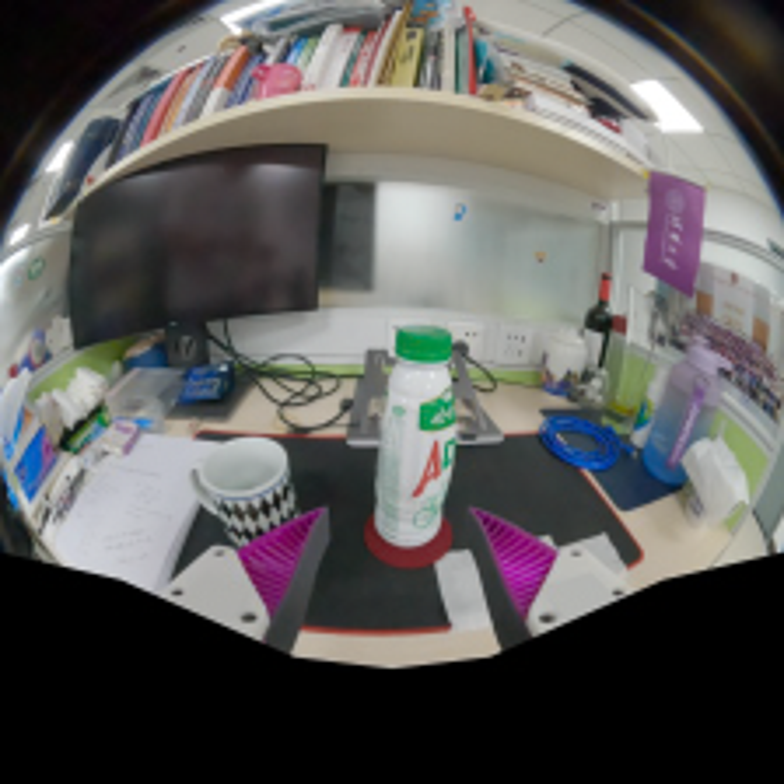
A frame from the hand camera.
Counting the bottle at (418,449) and the dark monitor, how many lie further right in the image than the dark monitor: one or none? Answer: one
Which of the dark monitor or the white mug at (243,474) would a wiper moving upward from the image's bottom border reach sooner? Answer: the white mug
If the image is rotated 180 degrees, which side of the bottle at (418,449) does the white mug end up on: left or right? Answer: right
Which statement about distance from the camera is false: the dark monitor is nearer or the bottle at (418,449) is nearer? Answer: the dark monitor is nearer
Would someone who claims the dark monitor lies left of the image centre be mistaken? Answer: no
